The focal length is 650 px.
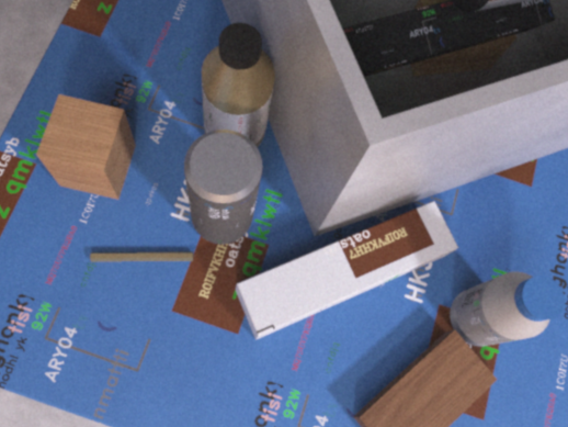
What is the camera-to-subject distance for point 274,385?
533 millimetres

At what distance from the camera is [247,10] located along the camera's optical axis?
533 millimetres

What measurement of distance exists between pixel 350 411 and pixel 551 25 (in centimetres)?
40.4

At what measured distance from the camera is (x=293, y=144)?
53.1cm

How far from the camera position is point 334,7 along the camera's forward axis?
24.73 inches

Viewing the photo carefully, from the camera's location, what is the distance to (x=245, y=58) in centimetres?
43.7

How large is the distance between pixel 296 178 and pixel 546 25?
0.29 meters

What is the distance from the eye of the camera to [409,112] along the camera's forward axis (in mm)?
365

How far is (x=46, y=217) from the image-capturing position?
550 mm

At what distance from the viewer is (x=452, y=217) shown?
0.58m

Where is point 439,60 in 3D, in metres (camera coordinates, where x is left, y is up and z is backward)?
(-0.143, 0.141, -0.591)

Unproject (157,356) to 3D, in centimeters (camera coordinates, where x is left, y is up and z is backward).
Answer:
(10.2, -11.4, -53.0)

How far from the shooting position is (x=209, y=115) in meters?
0.52

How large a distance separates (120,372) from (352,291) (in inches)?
7.67

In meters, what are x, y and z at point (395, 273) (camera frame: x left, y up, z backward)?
(-0.090, -0.048, -0.528)
